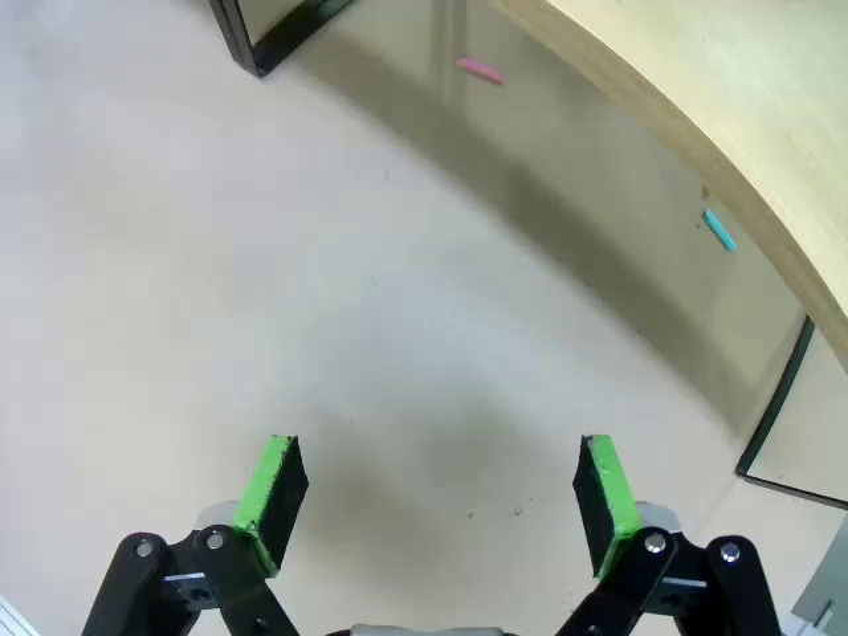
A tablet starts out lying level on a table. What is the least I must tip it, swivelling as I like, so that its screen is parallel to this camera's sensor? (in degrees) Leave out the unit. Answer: 7
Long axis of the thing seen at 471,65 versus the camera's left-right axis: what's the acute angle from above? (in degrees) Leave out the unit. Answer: 27
